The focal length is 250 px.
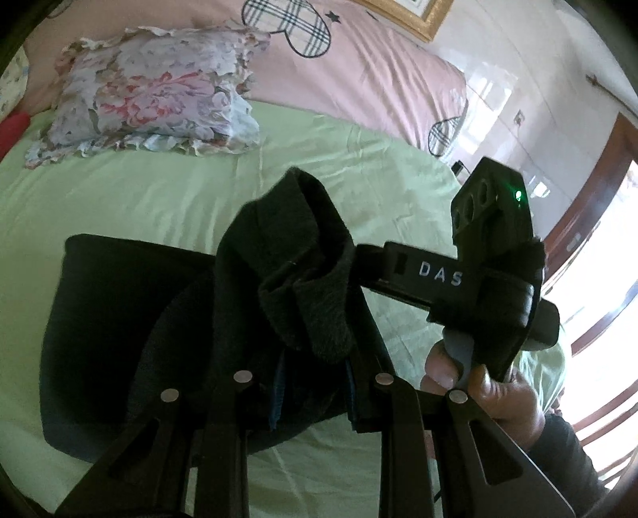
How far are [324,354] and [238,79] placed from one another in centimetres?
47.3

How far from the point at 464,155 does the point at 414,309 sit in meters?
1.11

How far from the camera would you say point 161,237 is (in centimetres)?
22.5

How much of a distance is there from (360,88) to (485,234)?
1.764 ft

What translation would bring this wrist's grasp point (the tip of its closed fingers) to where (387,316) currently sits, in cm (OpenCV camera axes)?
(7.5, 1.4, 10.9)

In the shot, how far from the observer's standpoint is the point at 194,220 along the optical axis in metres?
0.26

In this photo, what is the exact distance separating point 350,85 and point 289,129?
0.20 meters

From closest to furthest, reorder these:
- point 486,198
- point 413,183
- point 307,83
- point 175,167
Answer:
point 486,198
point 175,167
point 307,83
point 413,183

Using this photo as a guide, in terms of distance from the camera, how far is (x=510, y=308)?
84mm

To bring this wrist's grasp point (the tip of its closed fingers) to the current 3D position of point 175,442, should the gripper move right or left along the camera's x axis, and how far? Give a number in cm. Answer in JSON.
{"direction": "left", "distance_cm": 3.9}

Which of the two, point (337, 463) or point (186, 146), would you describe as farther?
point (186, 146)

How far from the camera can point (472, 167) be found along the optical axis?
103.8 centimetres

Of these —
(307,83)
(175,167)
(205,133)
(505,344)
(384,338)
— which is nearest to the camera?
(505,344)

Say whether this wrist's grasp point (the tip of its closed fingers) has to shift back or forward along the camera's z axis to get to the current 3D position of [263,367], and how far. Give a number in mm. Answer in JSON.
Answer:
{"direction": "back", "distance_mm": 45}

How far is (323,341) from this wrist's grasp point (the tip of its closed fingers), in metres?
0.04

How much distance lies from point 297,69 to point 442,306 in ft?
1.74

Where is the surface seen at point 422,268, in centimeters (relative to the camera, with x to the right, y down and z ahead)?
(4.7, 0.0, 9.9)

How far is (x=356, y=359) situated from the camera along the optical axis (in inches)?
3.57

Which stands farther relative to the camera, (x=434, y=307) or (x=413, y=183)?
(x=413, y=183)

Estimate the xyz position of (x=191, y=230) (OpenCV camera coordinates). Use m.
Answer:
(-0.136, -0.042, 0.248)

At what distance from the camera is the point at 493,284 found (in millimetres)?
88

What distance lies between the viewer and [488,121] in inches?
32.20

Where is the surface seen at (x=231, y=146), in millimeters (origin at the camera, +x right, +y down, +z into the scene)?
(-136, -203, 356)

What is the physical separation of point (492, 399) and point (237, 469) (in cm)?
12.2

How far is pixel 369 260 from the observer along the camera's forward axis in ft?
0.38

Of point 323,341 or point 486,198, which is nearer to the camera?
point 323,341

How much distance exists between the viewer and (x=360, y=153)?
18.99 inches
